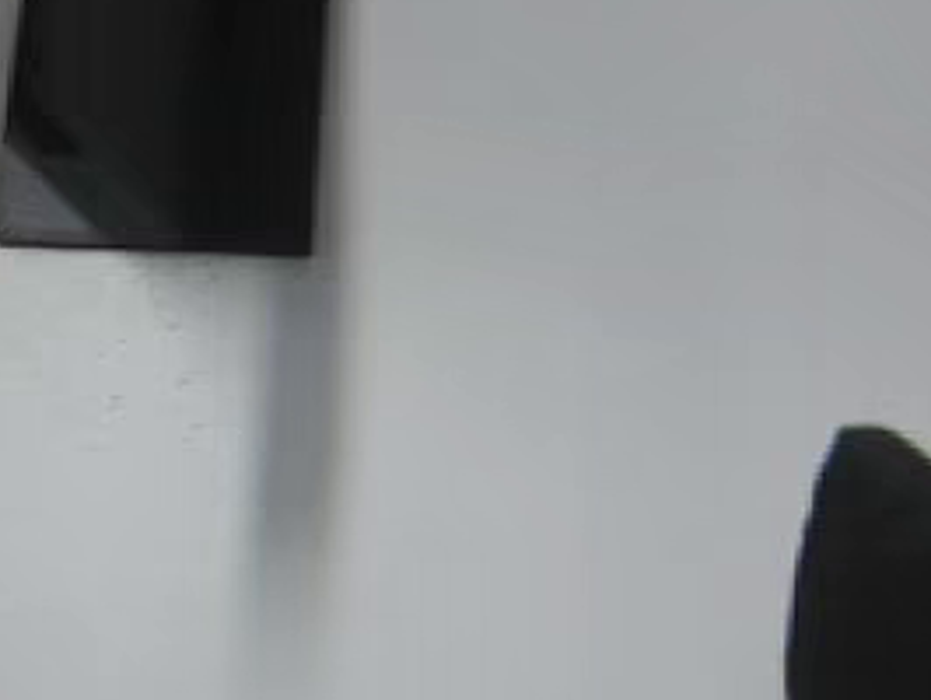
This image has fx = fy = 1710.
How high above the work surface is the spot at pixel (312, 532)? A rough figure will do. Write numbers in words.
zero millimetres
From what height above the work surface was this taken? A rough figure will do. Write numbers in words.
three hundred ninety-six millimetres
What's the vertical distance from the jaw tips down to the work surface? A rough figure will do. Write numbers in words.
two hundred seventy-three millimetres
